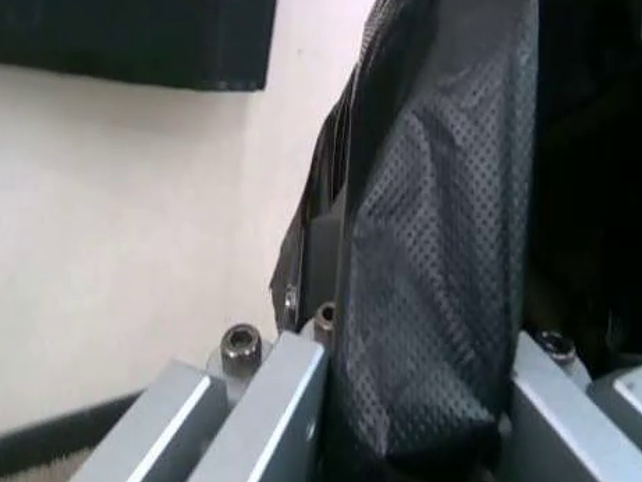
How far away does pixel x=248, y=202 sit from the point where this was shot (centimetres)?
Answer:
The depth is 62.8 centimetres.
Between the garbage bag at x=440, y=290 and pixel x=10, y=355, what's the distance (centimetres)?
Answer:
Close to 58.6 centimetres.
Pixel x=16, y=185 — depth (centimetres)?
Answer:
Roughly 44.6 centimetres from the viewpoint.
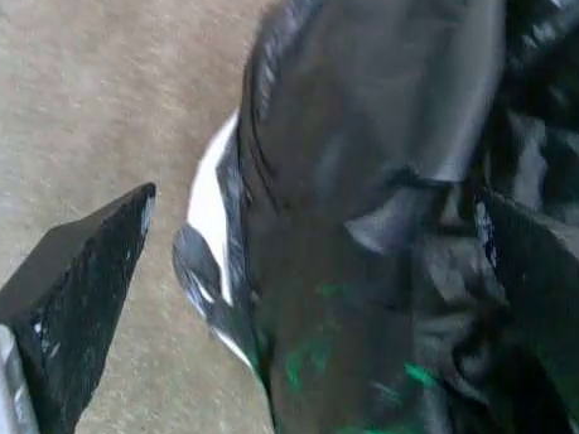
How far away does pixel x=239, y=387 sit from the point where this was shot (centimetres)?
Answer:
The depth is 40.7 centimetres.
Between pixel x=77, y=165 and pixel x=239, y=387, what's the distance (centimetres)?
Answer:
Close to 21.7 centimetres.
Pixel x=1, y=17 — depth (centimetres)?
Answer:
Roughly 31.8 centimetres from the viewpoint.
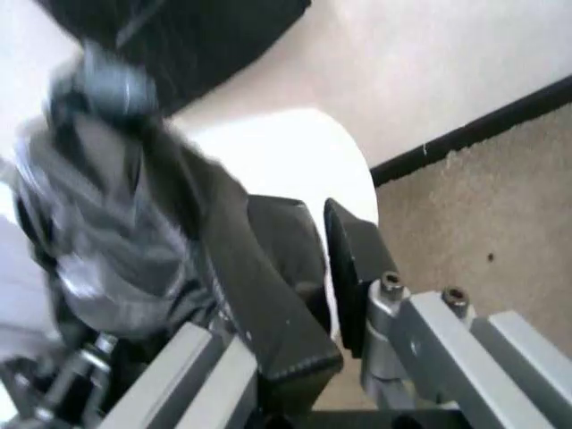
How far away does pixel x=379, y=163 sit from the point where this was shot (centimetres)?
Answer:
The depth is 66.0 centimetres.
Between pixel x=466, y=219 and pixel x=379, y=46, what's the distance (centimetres)?
Answer:
Close to 31.5 centimetres.
Pixel x=515, y=205 — depth (centimetres)?
Answer:
Roughly 53.4 centimetres from the viewpoint.
